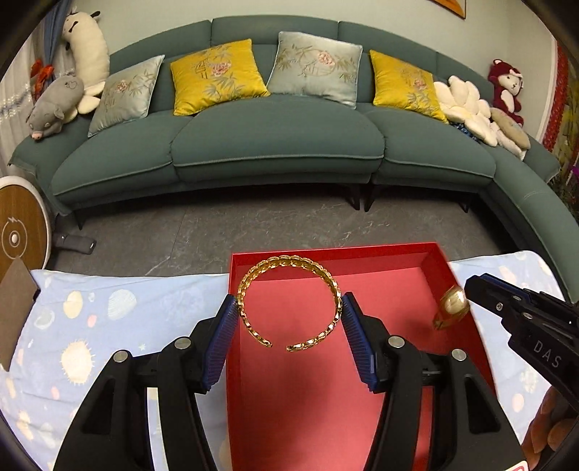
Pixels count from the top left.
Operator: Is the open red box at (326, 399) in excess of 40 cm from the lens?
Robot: no
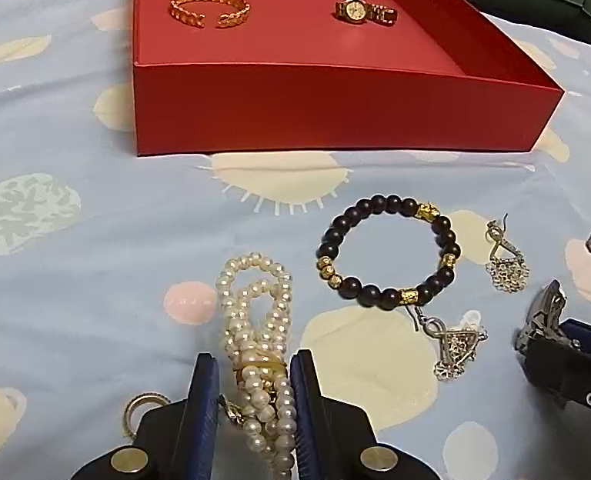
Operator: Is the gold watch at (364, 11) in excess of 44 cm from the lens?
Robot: no
